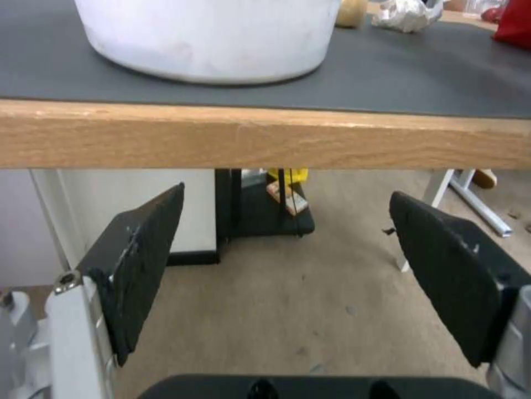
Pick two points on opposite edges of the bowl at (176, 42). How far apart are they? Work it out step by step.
Physical span ≈ 15.9 cm
Endpoints: (89, 42), (329, 42)
Apparent span = 329 - 89 = 240 px
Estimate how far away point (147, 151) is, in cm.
13.9
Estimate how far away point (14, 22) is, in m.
0.214
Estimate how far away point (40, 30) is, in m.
0.207
